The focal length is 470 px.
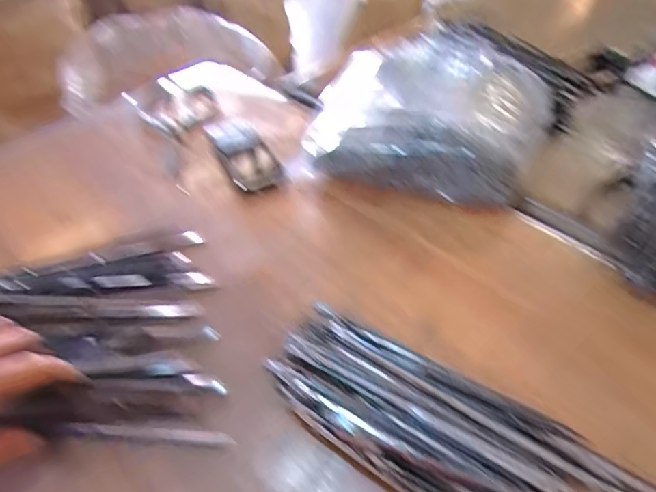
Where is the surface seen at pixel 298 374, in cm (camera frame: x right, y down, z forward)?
(-2.0, 8.8, 32.0)

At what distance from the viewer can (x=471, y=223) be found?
44.4 centimetres

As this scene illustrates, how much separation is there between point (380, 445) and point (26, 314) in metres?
0.289

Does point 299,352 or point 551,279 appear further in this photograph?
point 551,279

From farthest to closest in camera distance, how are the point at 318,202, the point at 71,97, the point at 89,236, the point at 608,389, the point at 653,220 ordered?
the point at 71,97 > the point at 89,236 > the point at 318,202 > the point at 653,220 > the point at 608,389

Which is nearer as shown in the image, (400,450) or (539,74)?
(400,450)

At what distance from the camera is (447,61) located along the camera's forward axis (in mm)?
545

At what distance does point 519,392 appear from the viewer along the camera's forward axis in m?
0.319

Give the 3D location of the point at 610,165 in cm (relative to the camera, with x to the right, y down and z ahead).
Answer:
(28.8, -8.2, 48.0)

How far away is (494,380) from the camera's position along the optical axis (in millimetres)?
327

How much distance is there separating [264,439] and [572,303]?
25.8 centimetres

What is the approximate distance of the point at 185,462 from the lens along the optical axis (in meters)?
0.298

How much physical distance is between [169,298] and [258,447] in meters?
0.148

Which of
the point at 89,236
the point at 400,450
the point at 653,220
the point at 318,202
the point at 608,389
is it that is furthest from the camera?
the point at 89,236

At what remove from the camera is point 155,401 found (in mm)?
325

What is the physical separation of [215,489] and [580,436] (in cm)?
22.8

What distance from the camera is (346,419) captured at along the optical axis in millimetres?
296

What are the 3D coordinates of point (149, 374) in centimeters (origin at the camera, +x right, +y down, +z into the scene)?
(-12.8, 9.2, 33.7)

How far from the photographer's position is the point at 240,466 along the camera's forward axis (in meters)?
0.291

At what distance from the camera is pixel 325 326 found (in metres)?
0.349

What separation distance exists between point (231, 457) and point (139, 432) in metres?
0.067

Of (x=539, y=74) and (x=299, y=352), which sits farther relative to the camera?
(x=539, y=74)

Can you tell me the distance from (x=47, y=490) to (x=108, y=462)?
0.119 feet
